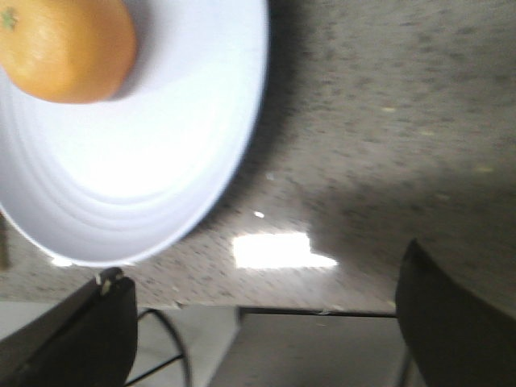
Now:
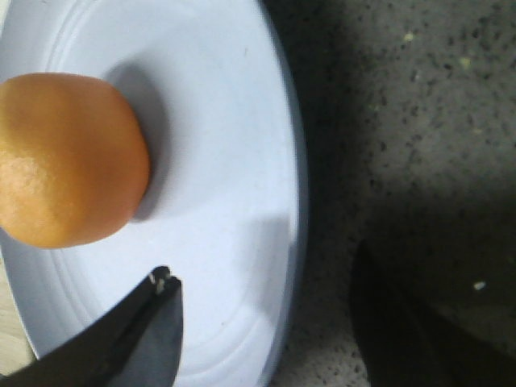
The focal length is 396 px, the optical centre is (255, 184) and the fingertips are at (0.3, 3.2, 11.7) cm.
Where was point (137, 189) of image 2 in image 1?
[127, 63]
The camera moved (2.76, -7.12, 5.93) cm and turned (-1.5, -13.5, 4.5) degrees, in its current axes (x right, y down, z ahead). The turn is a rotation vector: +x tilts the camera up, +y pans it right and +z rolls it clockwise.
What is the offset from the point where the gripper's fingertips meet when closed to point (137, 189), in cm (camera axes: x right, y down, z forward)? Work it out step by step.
In image 1: (127, 63)
Lens distortion: small
Corrected for the turn = (127, 63) rotated by (1.5, 13.5, -4.5) degrees = (215, 64)
Disparity in y = 64 - 189 = -125 px
Pixels from centre = 64 - 184 = -120 px
Depth = (focal length * move down - pixels from centre * move ahead) / disparity = (396 * (-7.12) - (-120) * 5.93) / (-125) = (-2819.52 - (-711.6)) / (-125) = -2107.92 / (-125) = 16.9 cm
Right of the camera = (x - centre x) * depth / focal length = (137 - 255) * 16.9 / 396 = -5.0 cm
Down from the camera = (y - centre y) * depth / focal length = (189 - 184) * 16.9 / 396 = 0.2 cm
Offset = (right, down, depth) - fingertips = (-5.0, 0.2, 16.9) - (0.3, 3.2, 11.7) = (-5.3, -3.0, 5.2) cm
Between the fingers? no
